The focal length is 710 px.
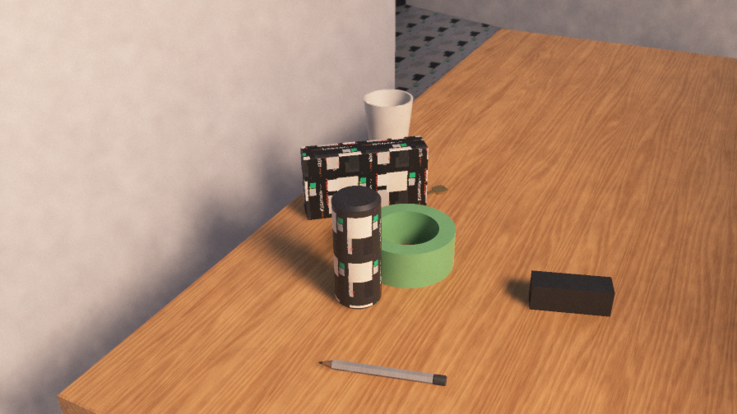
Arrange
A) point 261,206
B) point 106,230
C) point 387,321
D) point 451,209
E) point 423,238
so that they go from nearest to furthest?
point 387,321 → point 423,238 → point 451,209 → point 106,230 → point 261,206

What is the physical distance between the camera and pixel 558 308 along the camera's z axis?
2.562ft

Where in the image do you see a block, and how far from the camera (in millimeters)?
(571,293), 769 millimeters

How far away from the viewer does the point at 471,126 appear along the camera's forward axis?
4.003 feet

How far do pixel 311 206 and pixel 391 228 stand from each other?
12.4cm

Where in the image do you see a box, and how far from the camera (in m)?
[364,167], 0.934 m

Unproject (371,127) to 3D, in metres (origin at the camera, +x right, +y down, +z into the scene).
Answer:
(0.004, -0.119, 1.057)

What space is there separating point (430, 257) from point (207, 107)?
24.15 inches

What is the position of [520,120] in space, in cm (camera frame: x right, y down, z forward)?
(26.7, -15.3, 124.2)

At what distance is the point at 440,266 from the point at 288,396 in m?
0.24

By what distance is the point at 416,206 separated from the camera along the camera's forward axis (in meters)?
0.89

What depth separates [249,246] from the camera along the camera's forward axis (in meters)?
0.90

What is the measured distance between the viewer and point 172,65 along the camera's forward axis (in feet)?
3.76

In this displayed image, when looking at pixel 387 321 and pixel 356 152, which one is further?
pixel 356 152

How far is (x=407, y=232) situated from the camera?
0.90 m

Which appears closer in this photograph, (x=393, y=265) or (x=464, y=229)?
(x=393, y=265)

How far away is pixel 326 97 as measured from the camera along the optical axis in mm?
1625

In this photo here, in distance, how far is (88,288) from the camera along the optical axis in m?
1.09

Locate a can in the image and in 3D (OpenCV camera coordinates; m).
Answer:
[357, 246], at (-0.012, 0.042, 0.744)

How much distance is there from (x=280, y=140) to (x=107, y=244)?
1.601ft
